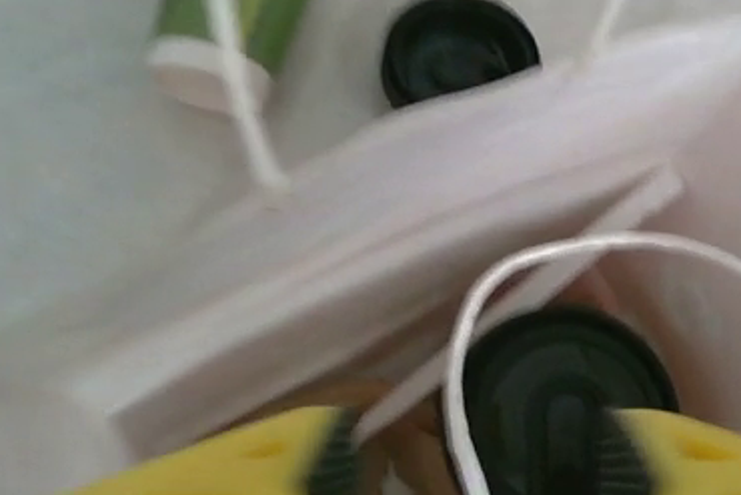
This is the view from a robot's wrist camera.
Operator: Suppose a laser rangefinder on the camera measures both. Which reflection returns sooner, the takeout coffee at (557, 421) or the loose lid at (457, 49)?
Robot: the takeout coffee
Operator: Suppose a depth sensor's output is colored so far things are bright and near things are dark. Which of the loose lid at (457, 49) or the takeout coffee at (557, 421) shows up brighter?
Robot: the loose lid
